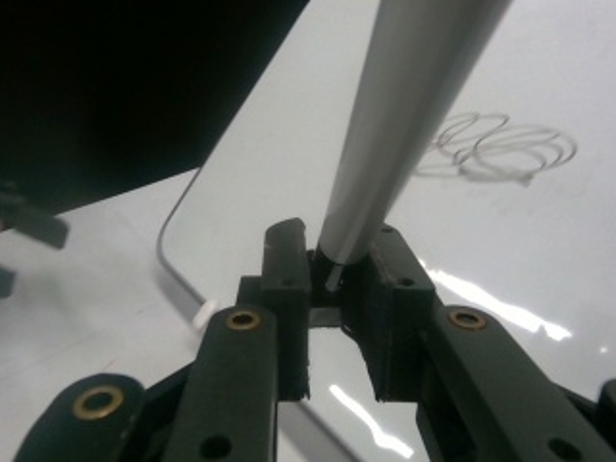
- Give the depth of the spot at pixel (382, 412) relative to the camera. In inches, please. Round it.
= 8
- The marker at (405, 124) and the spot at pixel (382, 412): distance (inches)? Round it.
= 7
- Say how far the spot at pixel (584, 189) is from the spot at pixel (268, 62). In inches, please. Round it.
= 12
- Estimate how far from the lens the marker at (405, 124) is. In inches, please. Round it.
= 2
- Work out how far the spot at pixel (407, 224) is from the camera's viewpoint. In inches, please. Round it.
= 9
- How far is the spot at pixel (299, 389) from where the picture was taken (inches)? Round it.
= 3
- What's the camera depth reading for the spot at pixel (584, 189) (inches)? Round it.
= 7
